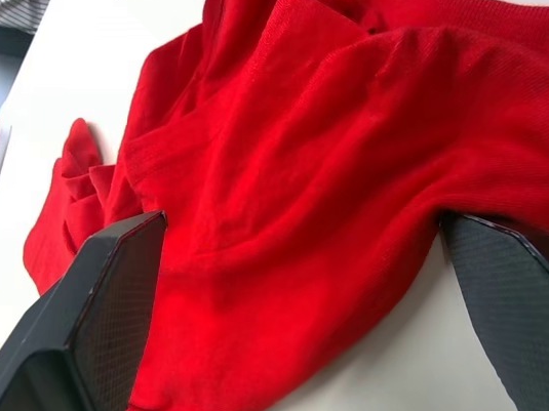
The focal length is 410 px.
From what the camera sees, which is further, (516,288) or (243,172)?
(243,172)

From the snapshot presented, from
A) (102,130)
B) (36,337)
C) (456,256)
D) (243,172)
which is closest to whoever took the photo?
(36,337)

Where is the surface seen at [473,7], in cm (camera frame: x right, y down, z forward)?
(4.9, -4.8, 9.8)

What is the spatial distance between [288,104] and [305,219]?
0.038m

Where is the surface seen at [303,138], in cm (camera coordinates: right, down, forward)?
(0.8, -1.9, 11.3)

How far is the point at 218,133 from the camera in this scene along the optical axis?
0.150 metres

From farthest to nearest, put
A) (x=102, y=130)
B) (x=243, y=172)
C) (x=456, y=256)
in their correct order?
(x=102, y=130) → (x=243, y=172) → (x=456, y=256)

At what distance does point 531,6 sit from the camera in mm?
92

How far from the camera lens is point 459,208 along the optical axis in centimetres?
8.7

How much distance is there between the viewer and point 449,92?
0.093m

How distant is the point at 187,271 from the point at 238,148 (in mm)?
43

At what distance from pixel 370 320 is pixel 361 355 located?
0.56 inches

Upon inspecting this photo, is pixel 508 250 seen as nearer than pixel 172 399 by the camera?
Yes

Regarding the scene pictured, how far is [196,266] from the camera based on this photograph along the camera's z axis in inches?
5.07

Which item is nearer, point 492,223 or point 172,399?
point 492,223

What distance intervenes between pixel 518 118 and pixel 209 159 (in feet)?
0.327

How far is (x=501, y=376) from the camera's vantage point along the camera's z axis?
8.0cm

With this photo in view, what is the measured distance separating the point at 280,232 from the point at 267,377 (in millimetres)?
41

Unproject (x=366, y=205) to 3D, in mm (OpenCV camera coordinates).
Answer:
(22, 0, 100)

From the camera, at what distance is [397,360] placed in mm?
102

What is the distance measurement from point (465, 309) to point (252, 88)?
0.087 meters

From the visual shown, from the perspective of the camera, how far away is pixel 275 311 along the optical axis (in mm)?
114

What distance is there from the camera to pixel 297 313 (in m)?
0.110
